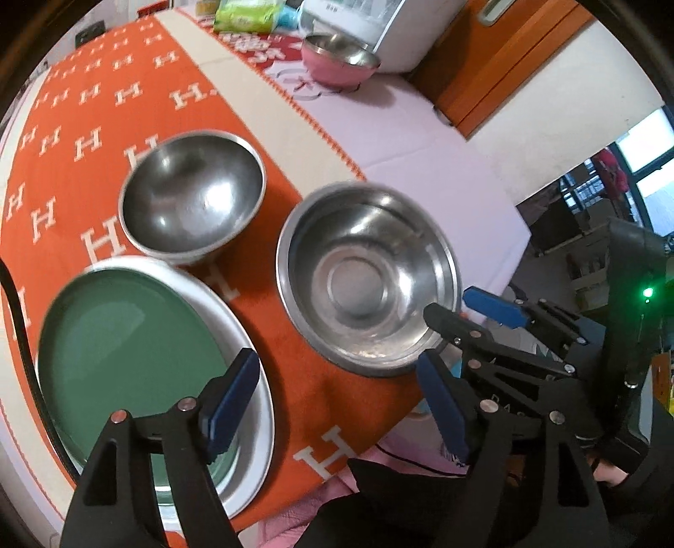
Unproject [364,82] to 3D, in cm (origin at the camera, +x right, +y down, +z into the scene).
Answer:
(5.0, -35.4, 34.8)

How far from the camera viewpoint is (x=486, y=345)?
123mm

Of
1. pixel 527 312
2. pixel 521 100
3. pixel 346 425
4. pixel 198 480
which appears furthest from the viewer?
pixel 521 100

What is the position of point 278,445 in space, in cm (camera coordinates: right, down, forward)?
(-4.5, 12.6, 17.4)

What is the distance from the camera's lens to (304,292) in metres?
0.206

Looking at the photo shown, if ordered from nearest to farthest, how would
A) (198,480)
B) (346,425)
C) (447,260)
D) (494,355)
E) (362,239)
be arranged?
1. (198,480)
2. (494,355)
3. (346,425)
4. (447,260)
5. (362,239)

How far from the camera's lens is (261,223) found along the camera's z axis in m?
0.220

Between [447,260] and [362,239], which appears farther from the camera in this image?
[362,239]

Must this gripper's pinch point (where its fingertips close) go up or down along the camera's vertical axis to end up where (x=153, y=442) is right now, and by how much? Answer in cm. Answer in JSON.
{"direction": "down", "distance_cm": 1.7}

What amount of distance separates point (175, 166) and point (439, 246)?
0.240m

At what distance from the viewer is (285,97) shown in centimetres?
27.8

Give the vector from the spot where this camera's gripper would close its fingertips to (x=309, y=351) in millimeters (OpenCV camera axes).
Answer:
(-21, 18, 74)

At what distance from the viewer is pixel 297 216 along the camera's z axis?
0.595 feet

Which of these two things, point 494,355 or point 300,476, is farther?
point 300,476

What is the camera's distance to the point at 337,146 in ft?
0.908

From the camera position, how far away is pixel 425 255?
23.0 centimetres

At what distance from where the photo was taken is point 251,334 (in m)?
0.193

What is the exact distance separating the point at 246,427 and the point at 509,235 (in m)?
0.439

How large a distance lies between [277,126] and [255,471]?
1.127ft

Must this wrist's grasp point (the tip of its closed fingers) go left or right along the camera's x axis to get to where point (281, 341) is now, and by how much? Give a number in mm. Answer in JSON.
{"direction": "left", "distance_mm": 42}

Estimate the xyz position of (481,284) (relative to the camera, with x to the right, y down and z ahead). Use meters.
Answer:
(0.185, -0.002, 0.292)

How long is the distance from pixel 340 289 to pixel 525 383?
165 mm

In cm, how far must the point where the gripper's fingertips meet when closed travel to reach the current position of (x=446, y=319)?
7.4

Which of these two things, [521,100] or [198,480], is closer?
[198,480]

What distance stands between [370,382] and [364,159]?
24.5cm

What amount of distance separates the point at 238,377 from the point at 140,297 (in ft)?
0.433

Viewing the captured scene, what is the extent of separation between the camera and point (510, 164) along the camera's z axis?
0.364 metres
